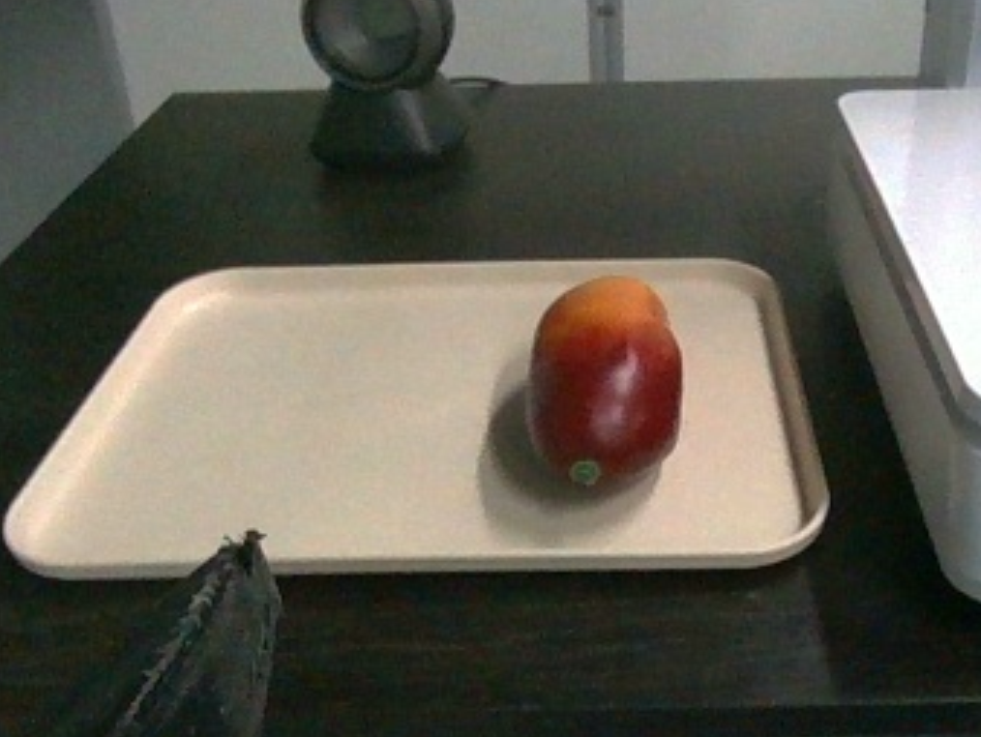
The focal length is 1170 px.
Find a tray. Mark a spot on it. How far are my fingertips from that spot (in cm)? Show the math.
Where the fingertips would meet: pixel (748, 589), depth ≈ 10.0 cm
Tray: pixel (271, 422), depth ≈ 49.4 cm
Forward = object depth − fingertip depth = 49.4 − 10.0 = 39.4 cm
Right of the fingertips ≈ -16.8 cm
Down from the fingertips ≈ 1.8 cm
Straight-line distance = √(forward² + right² + down²) = √(39.4² + (-16.8)² + 1.8²) = 42.9 cm
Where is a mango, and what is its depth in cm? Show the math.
Position in the image: (608, 378)
Opposite edges: (529, 383), (683, 383)
Size in the image = 683 − 529 = 154 px
Real size ≈ 5.8 cm
Depth = focal length × real size / size in the image = 1170 × 5.8 / 154 = 44.1 cm
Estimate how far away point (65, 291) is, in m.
0.610
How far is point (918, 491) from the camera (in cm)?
41.1
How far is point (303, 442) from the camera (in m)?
0.481
